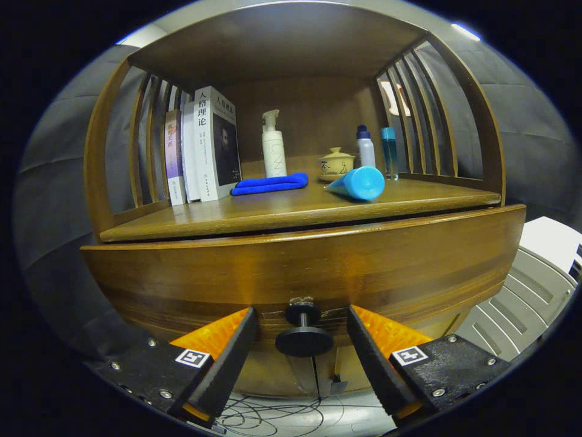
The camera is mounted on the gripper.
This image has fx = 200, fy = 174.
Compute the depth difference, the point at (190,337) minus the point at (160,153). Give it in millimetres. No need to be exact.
Just about -235 millimetres.

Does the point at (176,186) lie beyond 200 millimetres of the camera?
yep

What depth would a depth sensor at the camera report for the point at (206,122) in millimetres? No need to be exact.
That's 292 millimetres.

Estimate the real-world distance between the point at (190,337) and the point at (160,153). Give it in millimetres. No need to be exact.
About 389 millimetres.

